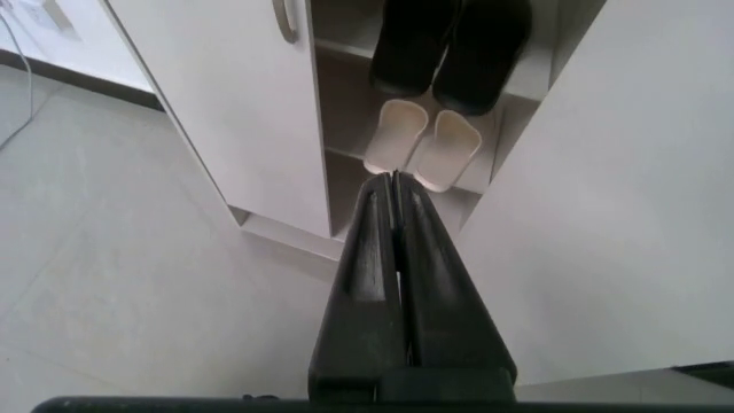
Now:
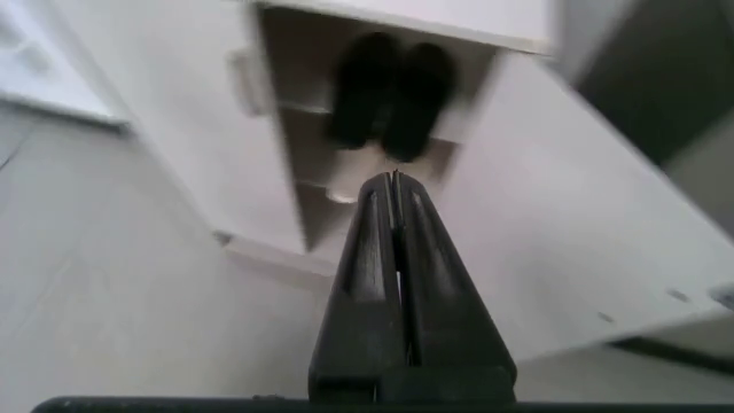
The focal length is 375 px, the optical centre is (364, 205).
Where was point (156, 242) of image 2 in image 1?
[171, 221]
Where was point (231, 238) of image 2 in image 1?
[249, 215]
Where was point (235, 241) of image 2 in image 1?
[254, 220]
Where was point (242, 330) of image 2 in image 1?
[256, 319]
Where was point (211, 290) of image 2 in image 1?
[226, 274]
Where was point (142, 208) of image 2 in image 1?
[159, 185]
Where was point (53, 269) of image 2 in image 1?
[63, 242]
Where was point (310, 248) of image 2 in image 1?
[334, 232]
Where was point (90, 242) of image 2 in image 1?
[102, 217]
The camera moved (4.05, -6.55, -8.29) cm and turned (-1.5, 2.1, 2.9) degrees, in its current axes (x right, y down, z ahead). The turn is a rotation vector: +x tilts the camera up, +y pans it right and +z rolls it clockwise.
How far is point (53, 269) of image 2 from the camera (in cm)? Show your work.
Same point in image 1: (63, 242)
Lens distortion: small
With the camera's turn undone = (63, 242) rotated by (1.5, -2.1, -2.9) degrees = (43, 249)
Shift in y = 249 - 269 = -20 px
Pixels from centre = 249 - 205 = 44 px
Depth = (focal length * move down - pixels from centre * move ahead) / shift = (375 * (-6.55) - 44 * (-8.29)) / (-20) = (-2456.25 - (-364.76)) / (-20) = -2091.49 / (-20) = 104.6 cm
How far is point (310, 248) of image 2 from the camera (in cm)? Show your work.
Same point in image 1: (334, 232)
Lens distortion: small
With the camera's turn undone = (334, 232) rotated by (1.5, -2.1, -2.9) degrees = (321, 224)
Shift in y = 224 - 248 = -24 px
Pixels from centre = 224 - 205 = 19 px
Depth = (focal length * move down - pixels from centre * move ahead) / shift = (375 * (-6.55) - 19 * (-8.29)) / (-24) = (-2456.25 - (-157.51)) / (-24) = -2298.74 / (-24) = 95.8 cm
